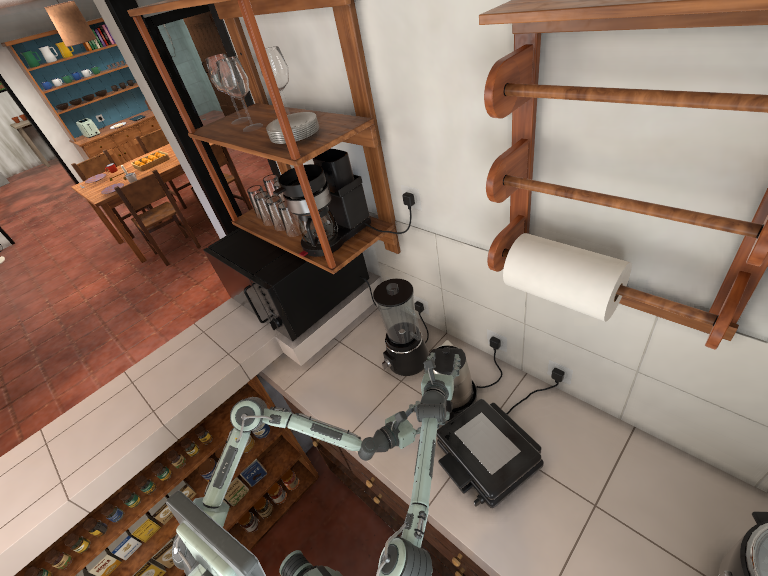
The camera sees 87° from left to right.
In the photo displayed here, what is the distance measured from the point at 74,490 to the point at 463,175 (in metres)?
1.505

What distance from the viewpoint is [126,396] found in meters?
1.505

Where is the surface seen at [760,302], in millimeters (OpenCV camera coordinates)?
(747, 29, 805)

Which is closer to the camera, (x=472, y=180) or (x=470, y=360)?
(x=472, y=180)

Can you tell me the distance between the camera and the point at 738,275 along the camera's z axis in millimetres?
769

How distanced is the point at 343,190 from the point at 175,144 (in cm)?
181.1

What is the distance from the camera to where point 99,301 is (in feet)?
13.028

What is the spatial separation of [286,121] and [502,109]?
0.524 metres

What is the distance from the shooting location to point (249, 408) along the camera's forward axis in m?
1.084

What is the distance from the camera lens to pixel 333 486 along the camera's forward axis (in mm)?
2185

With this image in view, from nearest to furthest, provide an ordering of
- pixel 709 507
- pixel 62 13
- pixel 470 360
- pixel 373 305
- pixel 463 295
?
pixel 709 507, pixel 463 295, pixel 470 360, pixel 373 305, pixel 62 13

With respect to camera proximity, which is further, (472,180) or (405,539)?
(472,180)

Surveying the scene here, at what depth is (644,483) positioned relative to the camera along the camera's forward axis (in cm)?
111.9

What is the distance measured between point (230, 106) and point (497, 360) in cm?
766.8

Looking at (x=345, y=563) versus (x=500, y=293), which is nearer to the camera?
(x=500, y=293)

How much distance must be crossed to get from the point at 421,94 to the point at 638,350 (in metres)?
0.880

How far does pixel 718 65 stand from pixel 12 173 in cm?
1075.4

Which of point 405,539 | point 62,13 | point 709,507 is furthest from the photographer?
point 62,13

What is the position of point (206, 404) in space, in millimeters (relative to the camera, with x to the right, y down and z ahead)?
(-645, 423, 1475)

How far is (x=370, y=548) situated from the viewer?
193.0 centimetres

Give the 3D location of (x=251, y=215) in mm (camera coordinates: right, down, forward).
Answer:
(-552, -302, 1691)

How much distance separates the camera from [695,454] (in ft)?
3.736

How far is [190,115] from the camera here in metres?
2.449
